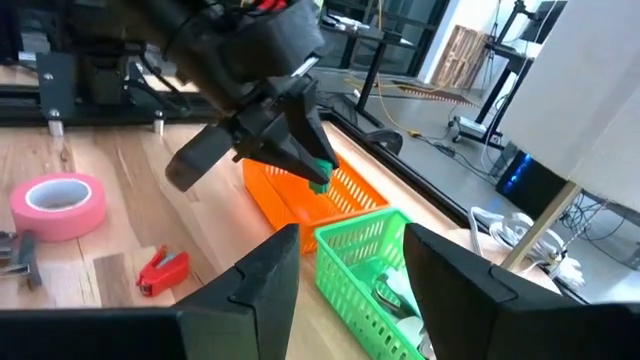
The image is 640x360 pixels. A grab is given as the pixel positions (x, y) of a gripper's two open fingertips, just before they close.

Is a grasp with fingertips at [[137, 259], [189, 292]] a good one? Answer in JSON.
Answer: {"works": true}

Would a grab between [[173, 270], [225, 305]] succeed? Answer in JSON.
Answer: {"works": false, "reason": "finger_hits_object"}

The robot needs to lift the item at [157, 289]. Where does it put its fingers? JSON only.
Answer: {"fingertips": [[137, 263], [191, 288]]}

